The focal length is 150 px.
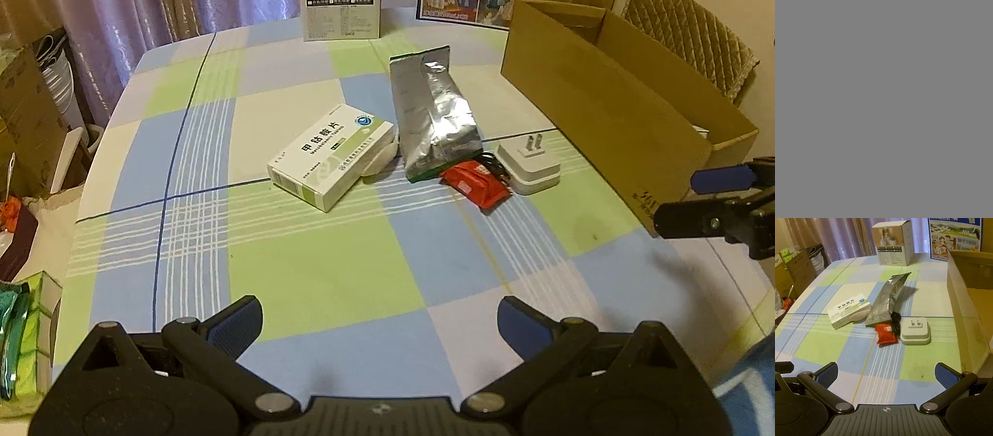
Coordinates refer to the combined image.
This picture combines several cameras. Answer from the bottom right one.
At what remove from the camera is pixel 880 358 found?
1.006 ft

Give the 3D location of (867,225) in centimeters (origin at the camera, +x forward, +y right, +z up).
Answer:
(122.5, -16.8, 99.9)

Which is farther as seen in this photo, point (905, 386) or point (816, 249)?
point (816, 249)

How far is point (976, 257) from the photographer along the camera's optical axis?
1.074ft

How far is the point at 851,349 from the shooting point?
1.112ft

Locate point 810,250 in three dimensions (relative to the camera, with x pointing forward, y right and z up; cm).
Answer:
(131.5, -78.9, 82.3)

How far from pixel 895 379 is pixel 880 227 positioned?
1.726ft

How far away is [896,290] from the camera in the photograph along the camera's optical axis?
0.379 m

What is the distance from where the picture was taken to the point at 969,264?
1.151 feet

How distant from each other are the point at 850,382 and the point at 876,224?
0.583 meters

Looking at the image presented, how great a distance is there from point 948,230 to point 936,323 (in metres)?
0.403

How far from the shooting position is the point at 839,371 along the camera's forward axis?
30.1 cm

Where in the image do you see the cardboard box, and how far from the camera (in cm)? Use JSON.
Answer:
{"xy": [962, 309], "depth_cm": 24.5}

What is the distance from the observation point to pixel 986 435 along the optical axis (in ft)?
0.107

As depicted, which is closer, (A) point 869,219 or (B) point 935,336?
(B) point 935,336

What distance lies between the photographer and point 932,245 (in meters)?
0.540

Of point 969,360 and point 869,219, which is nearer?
point 969,360

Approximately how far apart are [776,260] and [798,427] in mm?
1744
